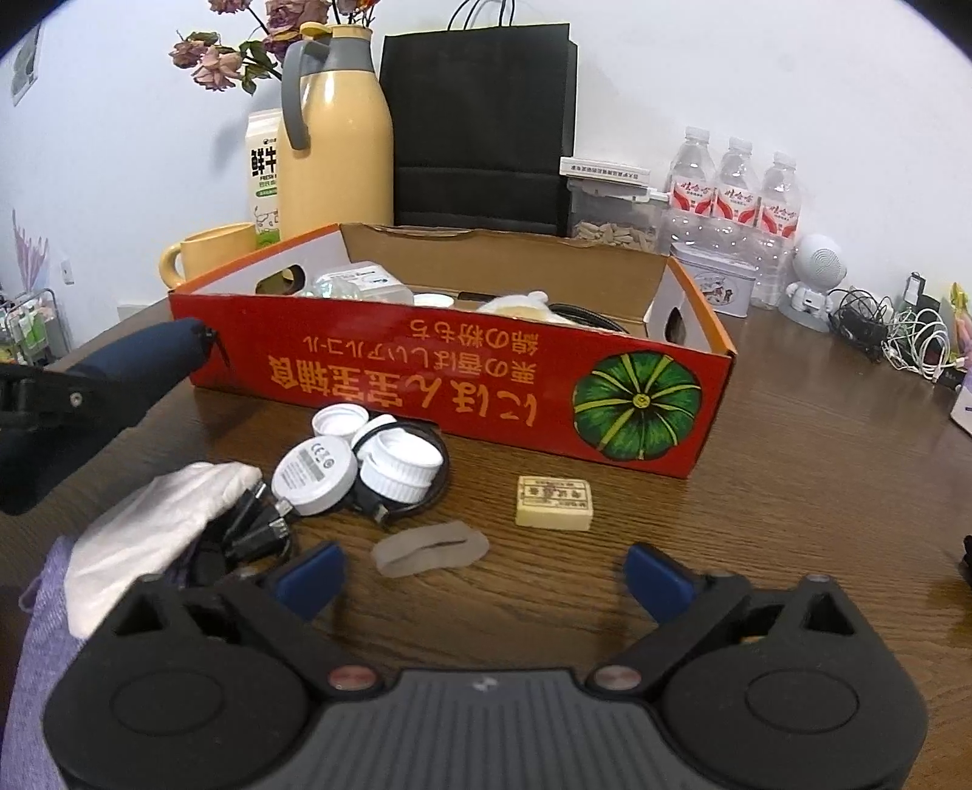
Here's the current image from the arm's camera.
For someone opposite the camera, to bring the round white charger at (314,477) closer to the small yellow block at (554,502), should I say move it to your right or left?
left

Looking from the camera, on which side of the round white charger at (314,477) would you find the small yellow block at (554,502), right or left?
right

